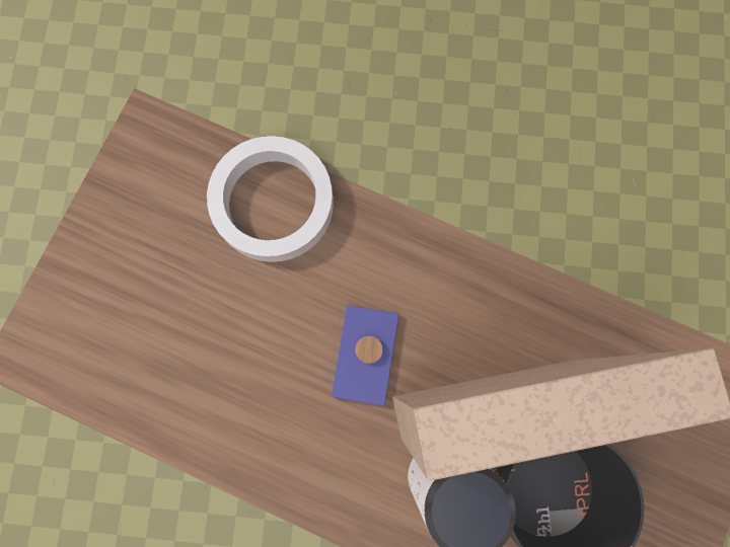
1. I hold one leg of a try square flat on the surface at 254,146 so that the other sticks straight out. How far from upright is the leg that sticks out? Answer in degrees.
0
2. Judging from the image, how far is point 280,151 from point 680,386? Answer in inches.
13
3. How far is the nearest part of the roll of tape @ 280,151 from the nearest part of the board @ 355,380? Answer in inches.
2
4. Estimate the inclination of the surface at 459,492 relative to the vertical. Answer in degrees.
90
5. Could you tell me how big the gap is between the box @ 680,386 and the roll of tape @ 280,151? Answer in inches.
5
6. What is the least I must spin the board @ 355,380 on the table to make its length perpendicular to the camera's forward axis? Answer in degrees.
81
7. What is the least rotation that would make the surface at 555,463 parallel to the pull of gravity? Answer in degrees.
90
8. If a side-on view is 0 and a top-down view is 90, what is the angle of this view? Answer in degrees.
80
